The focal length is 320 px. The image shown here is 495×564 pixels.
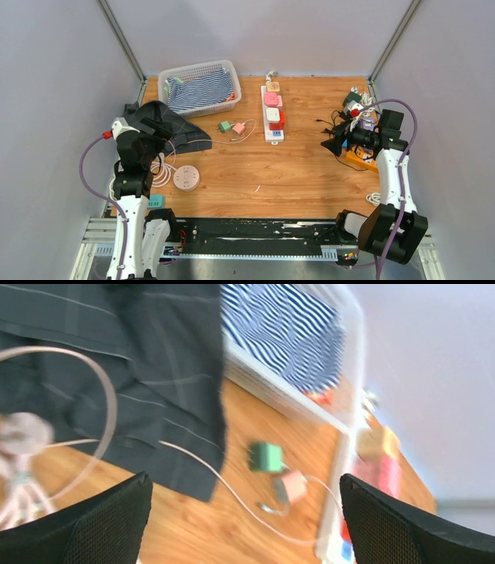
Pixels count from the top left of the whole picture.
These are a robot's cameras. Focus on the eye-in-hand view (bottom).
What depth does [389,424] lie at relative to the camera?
799mm

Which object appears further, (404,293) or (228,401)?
(404,293)

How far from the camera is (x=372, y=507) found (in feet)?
0.34

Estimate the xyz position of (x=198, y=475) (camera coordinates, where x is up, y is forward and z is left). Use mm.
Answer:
(-65, 392, 62)

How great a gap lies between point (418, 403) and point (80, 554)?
0.77 metres

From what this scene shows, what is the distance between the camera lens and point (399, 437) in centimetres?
82.3

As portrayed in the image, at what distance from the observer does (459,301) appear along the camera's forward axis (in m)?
0.52

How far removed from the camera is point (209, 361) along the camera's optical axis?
325 millimetres

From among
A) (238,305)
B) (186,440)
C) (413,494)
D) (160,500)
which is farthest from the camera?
(413,494)

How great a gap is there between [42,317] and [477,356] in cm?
67.2

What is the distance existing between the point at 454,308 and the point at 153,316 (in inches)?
19.53

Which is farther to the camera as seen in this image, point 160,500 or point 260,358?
point 260,358

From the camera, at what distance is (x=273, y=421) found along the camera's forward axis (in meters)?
0.51

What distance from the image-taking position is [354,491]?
12.3 cm

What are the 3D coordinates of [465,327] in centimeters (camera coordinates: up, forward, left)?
(16.6, 54.4, -37.6)

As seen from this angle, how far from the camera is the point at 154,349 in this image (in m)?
0.33

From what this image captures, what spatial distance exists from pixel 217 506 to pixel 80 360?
9.13 inches
